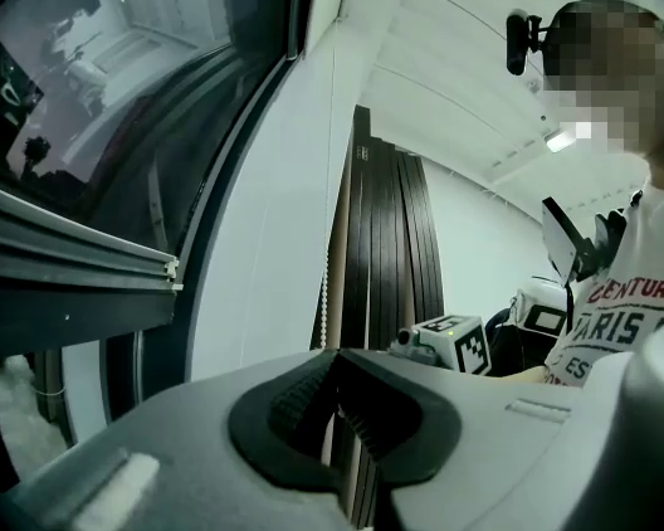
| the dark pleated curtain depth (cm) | 62.2 |
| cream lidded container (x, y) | can't see any cream lidded container |
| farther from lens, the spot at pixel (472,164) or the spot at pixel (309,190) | spot at pixel (472,164) |
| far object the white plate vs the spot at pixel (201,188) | not in the image |
